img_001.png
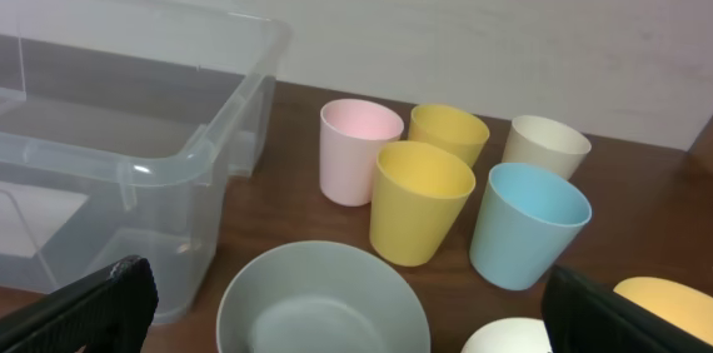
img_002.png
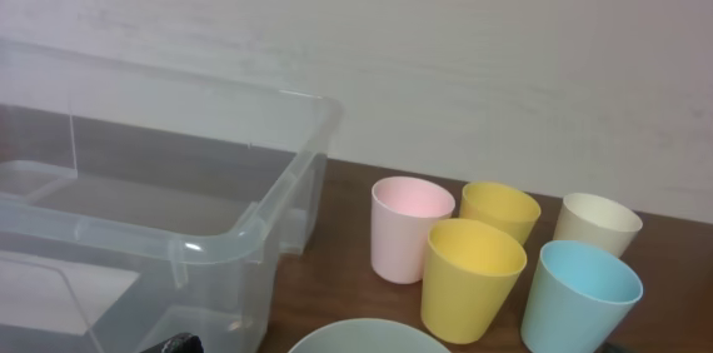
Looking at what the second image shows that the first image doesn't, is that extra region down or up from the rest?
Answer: up
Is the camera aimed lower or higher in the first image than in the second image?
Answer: lower
